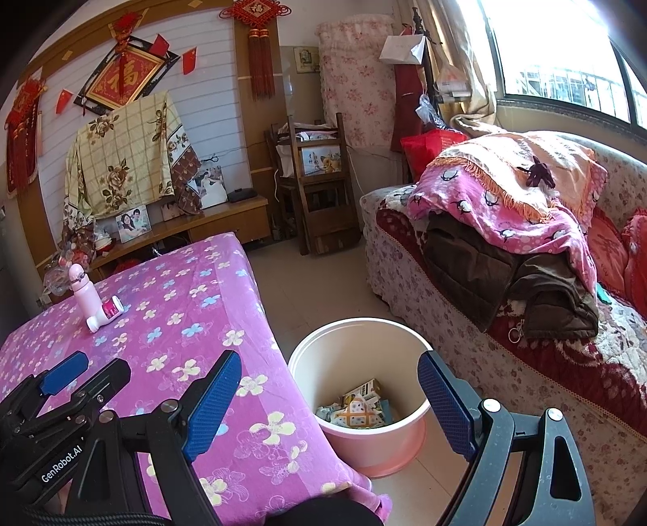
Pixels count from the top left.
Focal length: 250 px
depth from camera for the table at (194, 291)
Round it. 52 centimetres
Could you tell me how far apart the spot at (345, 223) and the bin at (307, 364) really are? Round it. 126 centimetres
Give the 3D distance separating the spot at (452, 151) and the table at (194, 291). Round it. 82 centimetres
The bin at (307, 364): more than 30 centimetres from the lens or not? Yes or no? Yes
